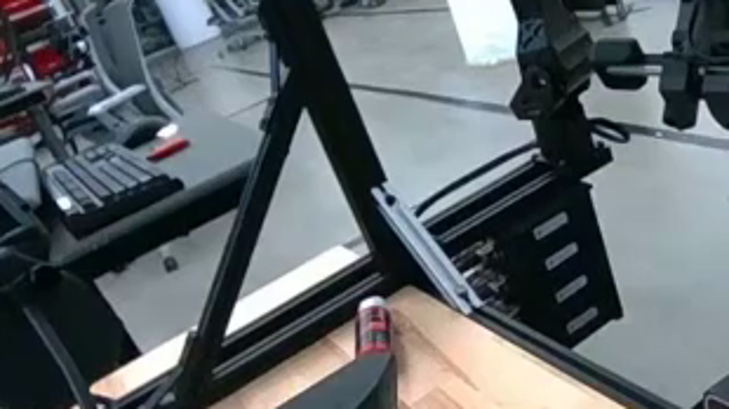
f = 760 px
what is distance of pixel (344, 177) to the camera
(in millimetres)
729 millimetres
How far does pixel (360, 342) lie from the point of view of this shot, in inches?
25.6 inches
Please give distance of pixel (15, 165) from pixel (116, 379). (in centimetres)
65.6 centimetres
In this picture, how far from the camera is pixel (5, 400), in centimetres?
37.4 centimetres
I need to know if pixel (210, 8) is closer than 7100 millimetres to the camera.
yes
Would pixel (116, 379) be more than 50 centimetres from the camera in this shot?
yes
